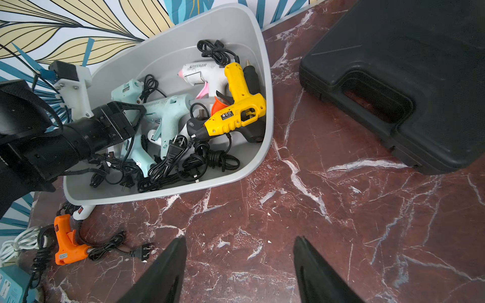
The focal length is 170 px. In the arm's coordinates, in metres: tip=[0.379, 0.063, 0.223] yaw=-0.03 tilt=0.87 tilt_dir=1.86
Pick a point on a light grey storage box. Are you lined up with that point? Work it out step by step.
Light grey storage box: pixel (228, 23)
Going straight down, the gripper lands at: (282, 226)
Error right in the image ≈ -0.072 m
Error up in the image ≈ 0.360 m
Image right, in the arm's axes = (cos(yaw), sin(yaw)) = (cos(-0.03), sin(-0.03)) = (1.000, -0.030)
Image up, in the arm's axes = (-sin(yaw), cos(yaw)) = (0.030, 1.000)
Move = error right × image right + error up × image up = -0.072 × (1.000, -0.030) + 0.360 × (0.030, 1.000) = (-0.061, 0.362) m
Target = tip + move = (0.379, 0.063) + (-0.061, 0.362) = (0.318, 0.425) m
Length of the move = √((-0.061)² + 0.362²) = 0.367 m
Lined up (within 0.02 m)? 0.367 ≥ 0.02, so no
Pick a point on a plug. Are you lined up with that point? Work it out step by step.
Plug: pixel (142, 253)
Going straight down, the gripper lands at: (282, 226)
Error right in the image ≈ -0.276 m
Error up in the image ≈ -0.054 m
Image right, in the arm's axes = (cos(yaw), sin(yaw)) = (cos(-0.03), sin(-0.03)) = (1.000, -0.030)
Image up, in the arm's axes = (-sin(yaw), cos(yaw)) = (0.030, 1.000)
Move = error right × image right + error up × image up = -0.276 × (1.000, -0.030) + (-0.054) × (0.030, 1.000) = (-0.278, -0.046) m
Target = tip + move = (0.379, 0.063) + (-0.278, -0.046) = (0.101, 0.017) m
Length of the move = √((-0.278)² + (-0.046)²) = 0.282 m
Lined up (within 0.02 m)? 0.282 ≥ 0.02, so no
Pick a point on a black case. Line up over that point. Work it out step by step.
Black case: pixel (399, 56)
Going straight down, the gripper lands at: (282, 226)
Error right in the image ≈ 0.175 m
Error up in the image ≈ 0.200 m
Image right, in the arm's axes = (cos(yaw), sin(yaw)) = (cos(-0.03), sin(-0.03)) = (1.000, -0.030)
Image up, in the arm's axes = (-sin(yaw), cos(yaw)) = (0.030, 1.000)
Move = error right × image right + error up × image up = 0.175 × (1.000, -0.030) + 0.200 × (0.030, 1.000) = (0.181, 0.195) m
Target = tip + move = (0.379, 0.063) + (0.181, 0.195) = (0.560, 0.258) m
Length of the move = √(0.181² + 0.195²) = 0.266 m
Lined up already (within 0.02 m)? 0.266 ≥ 0.02, so no
